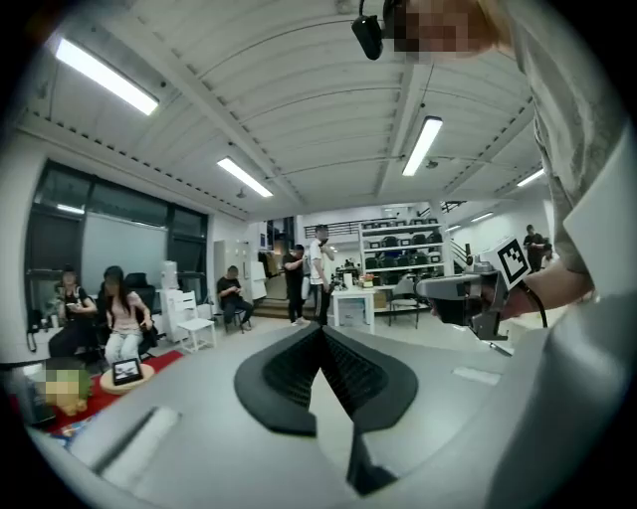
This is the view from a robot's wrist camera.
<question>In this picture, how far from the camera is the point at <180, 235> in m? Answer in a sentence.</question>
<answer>The depth of the point at <180, 235> is 2.62m.</answer>
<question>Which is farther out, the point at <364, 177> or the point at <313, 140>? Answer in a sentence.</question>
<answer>From the camera's viewpoint, the farther of the point at <364, 177> and the point at <313, 140> is the point at <364, 177>.</answer>
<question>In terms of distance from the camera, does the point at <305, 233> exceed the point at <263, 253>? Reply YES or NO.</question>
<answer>YES</answer>
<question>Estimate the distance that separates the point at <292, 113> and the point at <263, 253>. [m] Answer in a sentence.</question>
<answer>distance from the point at <292, 113> to the point at <263, 253> is roughly 4.07m</answer>
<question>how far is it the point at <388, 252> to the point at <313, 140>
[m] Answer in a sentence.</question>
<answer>The distance separating the point at <388, 252> and the point at <313, 140> is roughly 2.96m.</answer>
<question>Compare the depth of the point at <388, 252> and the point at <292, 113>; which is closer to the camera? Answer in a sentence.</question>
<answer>Weighing the point at <388, 252> against the point at <292, 113> for camera distance, the nearer is the point at <292, 113>.</answer>
